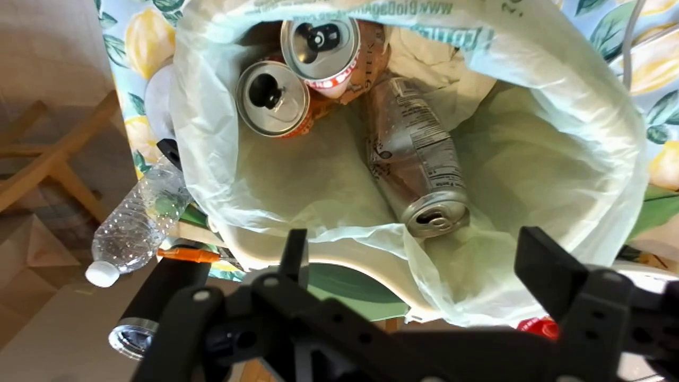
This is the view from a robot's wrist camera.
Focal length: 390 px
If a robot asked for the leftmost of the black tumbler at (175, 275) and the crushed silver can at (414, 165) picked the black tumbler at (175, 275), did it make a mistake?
No
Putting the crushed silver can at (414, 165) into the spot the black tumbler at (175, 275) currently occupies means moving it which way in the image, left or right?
Left
